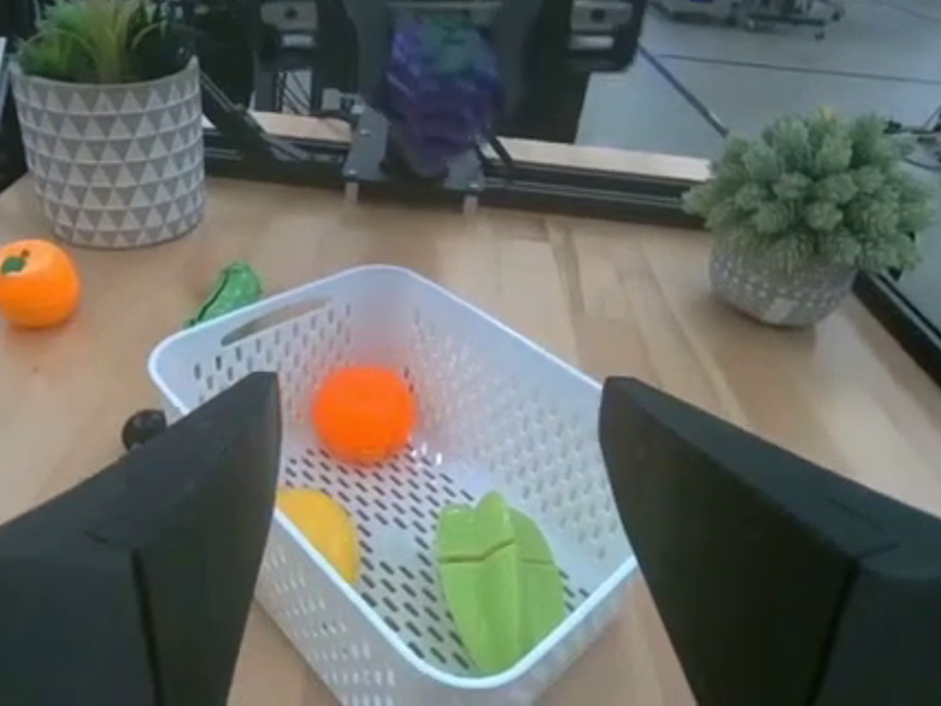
* **the orange fruit_width:** 5 cm.
* **closer: the green leafy vegetable or the orange fruit:** The green leafy vegetable.
